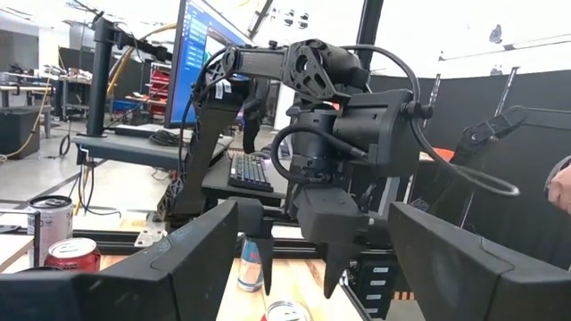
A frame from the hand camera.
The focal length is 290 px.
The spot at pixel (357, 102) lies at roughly 273 mm from the camera.
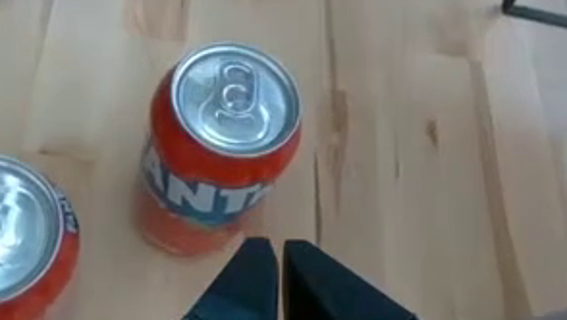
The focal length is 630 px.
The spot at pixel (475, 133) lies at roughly 445 mm from the camera.
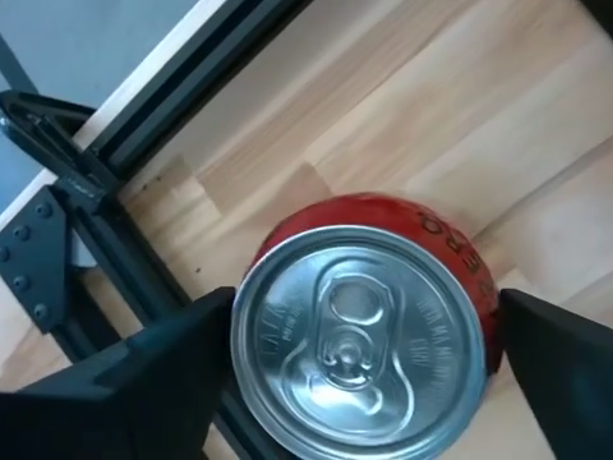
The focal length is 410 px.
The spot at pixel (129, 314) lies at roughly 236 mm from the camera.
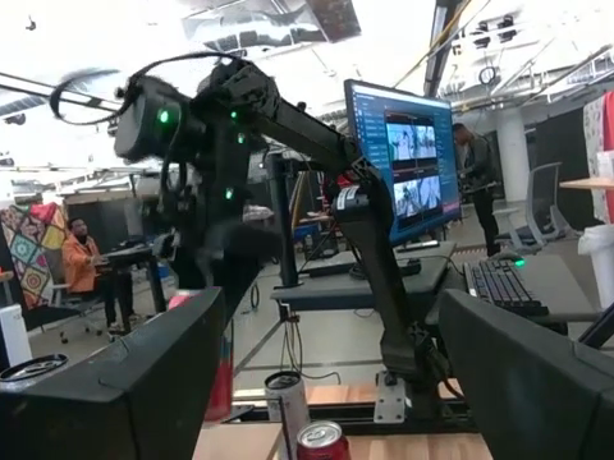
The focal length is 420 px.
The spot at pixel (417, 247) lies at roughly 1444 mm from the camera.
